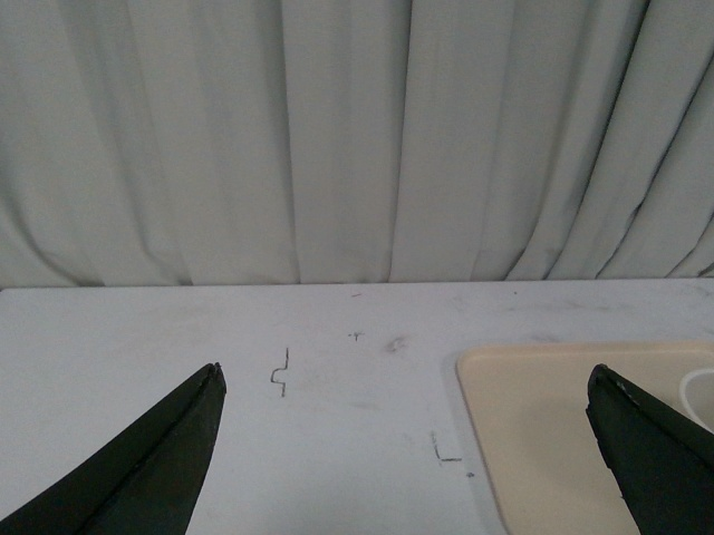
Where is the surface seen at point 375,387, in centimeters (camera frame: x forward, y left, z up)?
(44.3, -1.9, -11.3)

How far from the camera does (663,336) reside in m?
0.518

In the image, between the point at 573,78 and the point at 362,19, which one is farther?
the point at 573,78

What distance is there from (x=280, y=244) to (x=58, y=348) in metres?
0.274

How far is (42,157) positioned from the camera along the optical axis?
481 millimetres

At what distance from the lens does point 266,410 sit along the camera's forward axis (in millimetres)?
417

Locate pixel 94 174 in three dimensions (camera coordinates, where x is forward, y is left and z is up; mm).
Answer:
(488, 290, 110)

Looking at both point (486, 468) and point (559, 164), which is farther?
point (559, 164)

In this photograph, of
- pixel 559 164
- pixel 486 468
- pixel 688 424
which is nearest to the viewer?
pixel 688 424

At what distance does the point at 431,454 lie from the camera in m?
0.377

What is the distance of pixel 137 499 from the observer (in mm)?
68

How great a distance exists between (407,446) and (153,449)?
0.343 m

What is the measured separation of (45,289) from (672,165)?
0.799 meters

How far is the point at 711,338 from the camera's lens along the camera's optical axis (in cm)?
51.5

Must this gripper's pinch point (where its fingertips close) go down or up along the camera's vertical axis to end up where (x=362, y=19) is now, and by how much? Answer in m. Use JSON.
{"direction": "up", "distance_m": 0.257}

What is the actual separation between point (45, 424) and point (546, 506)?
1.428 ft

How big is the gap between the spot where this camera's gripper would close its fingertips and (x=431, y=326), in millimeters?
435

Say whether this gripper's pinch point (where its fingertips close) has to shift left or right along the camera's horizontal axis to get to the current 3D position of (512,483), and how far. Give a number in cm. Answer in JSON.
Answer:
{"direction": "right", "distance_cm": 11.5}

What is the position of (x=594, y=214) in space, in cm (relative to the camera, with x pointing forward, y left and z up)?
(54.1, -29.0, 7.3)

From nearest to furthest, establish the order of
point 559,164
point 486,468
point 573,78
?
point 486,468
point 573,78
point 559,164

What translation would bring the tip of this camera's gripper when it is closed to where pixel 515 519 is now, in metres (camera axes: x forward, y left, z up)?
(0.225, -0.109, -0.161)

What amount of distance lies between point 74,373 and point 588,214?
60.8 cm

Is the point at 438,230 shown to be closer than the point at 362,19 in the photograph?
No

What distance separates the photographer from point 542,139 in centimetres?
49.8

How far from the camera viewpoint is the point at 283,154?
49.0 centimetres

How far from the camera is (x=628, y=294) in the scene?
0.591 m

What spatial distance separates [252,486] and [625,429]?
0.326 metres
